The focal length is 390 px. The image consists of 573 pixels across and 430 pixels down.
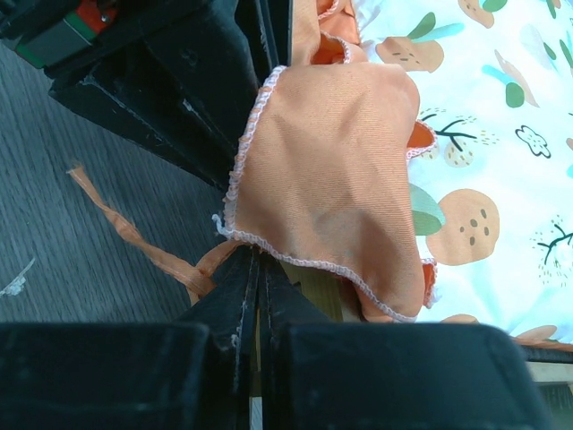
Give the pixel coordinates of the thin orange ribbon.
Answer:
[144,243]

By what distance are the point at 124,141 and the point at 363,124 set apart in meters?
0.17

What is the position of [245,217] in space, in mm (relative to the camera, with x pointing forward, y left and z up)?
(102, 11, -1)

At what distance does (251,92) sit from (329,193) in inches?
1.35

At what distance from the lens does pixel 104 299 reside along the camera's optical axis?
179 millimetres

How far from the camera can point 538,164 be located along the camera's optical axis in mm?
200

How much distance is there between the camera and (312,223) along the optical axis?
97mm

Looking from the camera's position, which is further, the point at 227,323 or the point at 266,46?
the point at 266,46

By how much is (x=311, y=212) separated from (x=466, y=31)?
20.3 centimetres

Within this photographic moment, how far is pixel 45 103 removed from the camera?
0.20 meters

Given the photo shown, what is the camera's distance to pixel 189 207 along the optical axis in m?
0.23

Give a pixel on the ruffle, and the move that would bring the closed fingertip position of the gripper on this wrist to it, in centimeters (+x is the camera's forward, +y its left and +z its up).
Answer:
(322, 179), offset (-5.7, -2.0, 2.6)

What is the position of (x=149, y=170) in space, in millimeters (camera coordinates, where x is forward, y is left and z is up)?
(223, 80, 26)

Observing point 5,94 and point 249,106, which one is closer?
point 249,106

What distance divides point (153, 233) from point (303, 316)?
14.7 cm

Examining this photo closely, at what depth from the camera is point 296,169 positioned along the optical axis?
3.62 inches

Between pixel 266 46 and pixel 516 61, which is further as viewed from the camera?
pixel 516 61

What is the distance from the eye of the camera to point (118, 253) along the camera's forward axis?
19.2 cm

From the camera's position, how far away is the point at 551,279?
18.8cm
